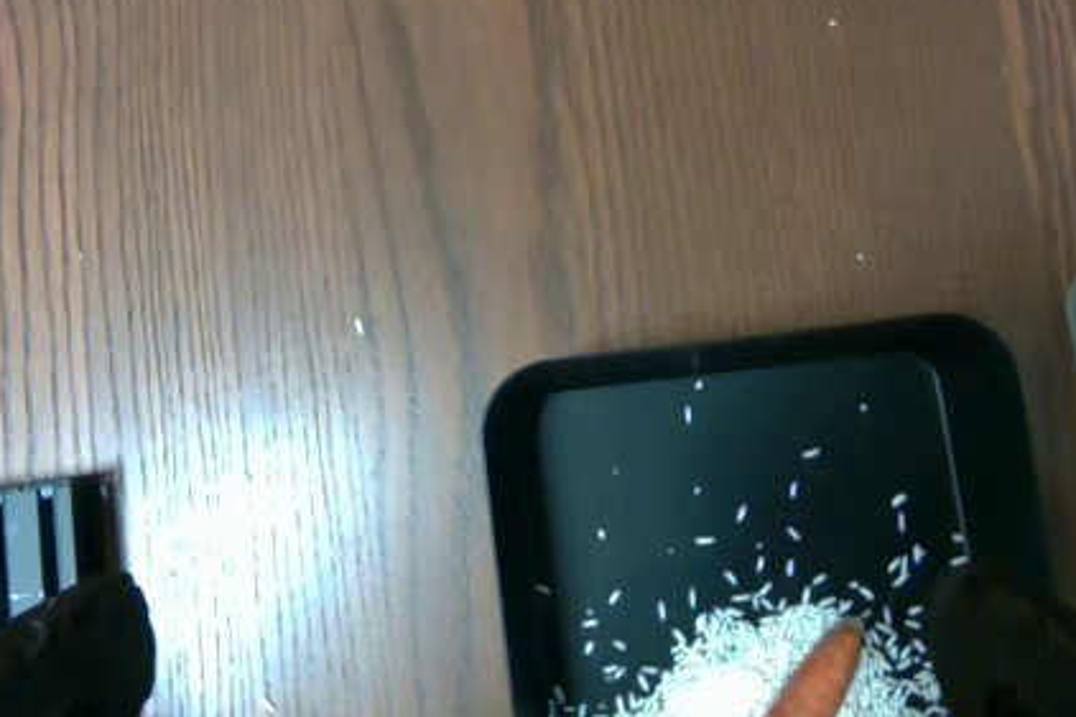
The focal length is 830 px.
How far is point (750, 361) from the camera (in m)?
0.32
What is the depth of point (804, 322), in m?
0.33
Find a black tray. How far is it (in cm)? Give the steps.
Position in the image: (893, 394)
Endpoints: (502, 576), (1039, 513)
Size in the image = sqrt((1039 - 502)^2 + (576 - 513)^2) = 541 px
Actual size: about 19.0 cm
Distance = focal length * actual size / size in the image = 830 * 19.0 / 541 = 29.1 cm
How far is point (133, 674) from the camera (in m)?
0.09
